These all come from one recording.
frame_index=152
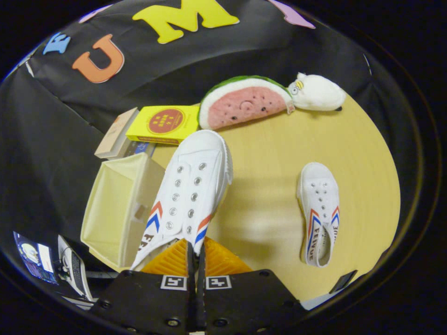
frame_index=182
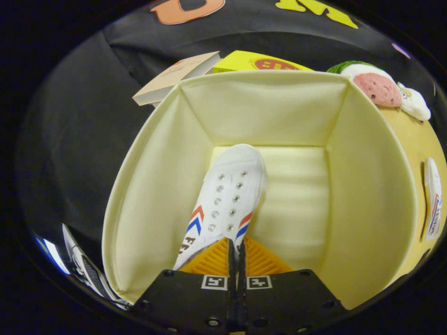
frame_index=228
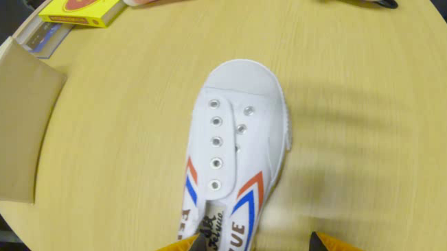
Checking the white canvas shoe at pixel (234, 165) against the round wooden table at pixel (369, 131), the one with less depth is the white canvas shoe.
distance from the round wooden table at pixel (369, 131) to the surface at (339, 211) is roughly 96 mm
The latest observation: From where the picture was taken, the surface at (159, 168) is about 222 mm away.
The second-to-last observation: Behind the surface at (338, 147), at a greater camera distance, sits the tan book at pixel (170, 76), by 138 mm.
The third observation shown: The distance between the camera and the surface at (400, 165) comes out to 163 mm.
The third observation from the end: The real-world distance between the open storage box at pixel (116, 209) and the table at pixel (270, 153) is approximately 480 mm.
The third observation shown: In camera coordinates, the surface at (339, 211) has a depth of 162 mm.
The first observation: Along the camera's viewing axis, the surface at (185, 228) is 124 mm out.
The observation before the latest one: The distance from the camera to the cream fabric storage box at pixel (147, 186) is 126 mm.
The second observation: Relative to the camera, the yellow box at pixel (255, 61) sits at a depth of 266 mm.
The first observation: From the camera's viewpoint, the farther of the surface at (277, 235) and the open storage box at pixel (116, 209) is the open storage box at pixel (116, 209).
